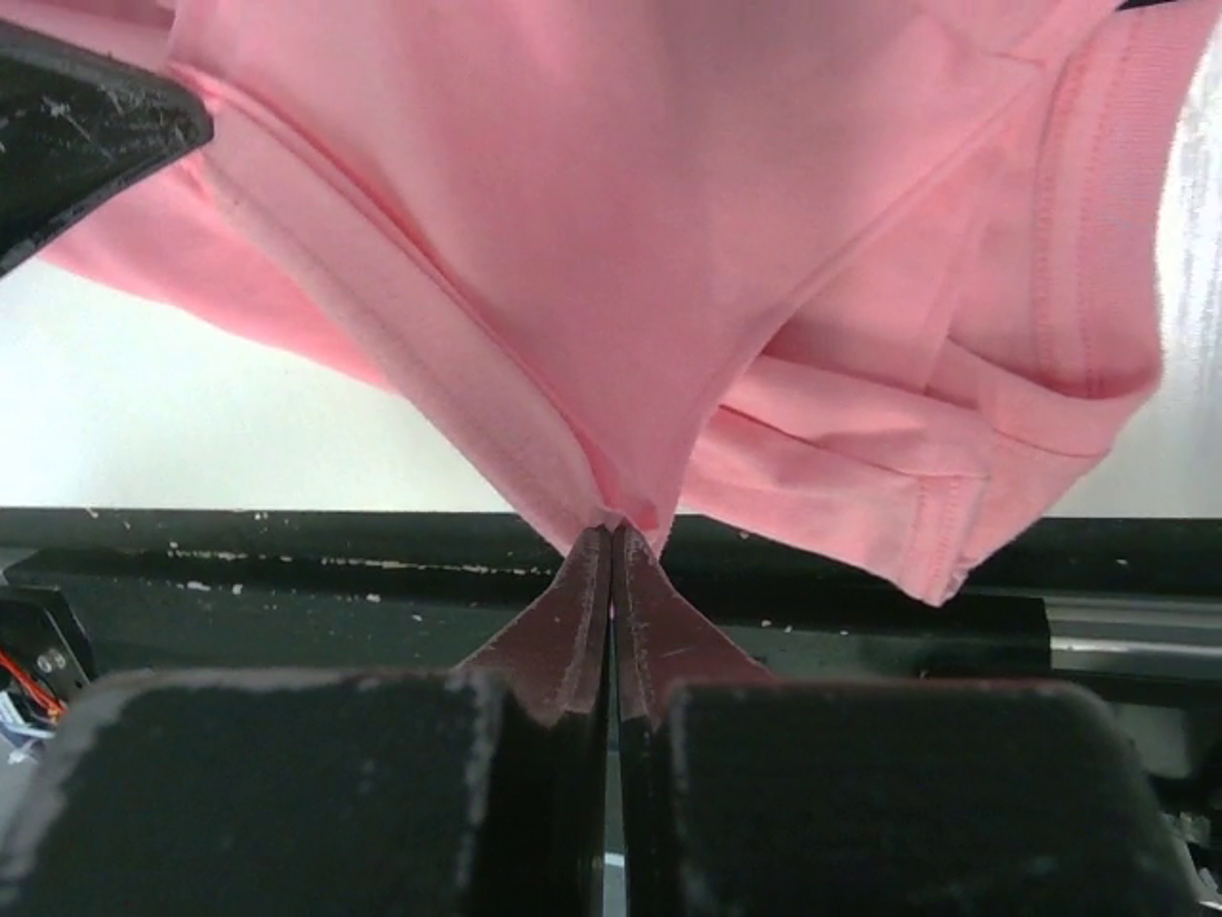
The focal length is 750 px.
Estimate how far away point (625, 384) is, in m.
0.181
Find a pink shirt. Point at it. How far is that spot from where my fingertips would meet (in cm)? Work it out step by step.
Where the fingertips would meet: pixel (612, 535), depth ≈ 14.9 cm
Pink shirt: pixel (631, 211), depth ≈ 18.3 cm
Ahead = object depth − fingertip depth = 18.3 − 14.9 = 3.4 cm
Right of the fingertips ≈ 0.4 cm
Down from the fingertips ≈ -7.5 cm
Total distance = √(ahead² + right² + down²) = √(3.4² + 0.4² + (-7.5)²) = 8.2 cm
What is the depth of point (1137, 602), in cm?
19.9
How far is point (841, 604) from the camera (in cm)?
22.7
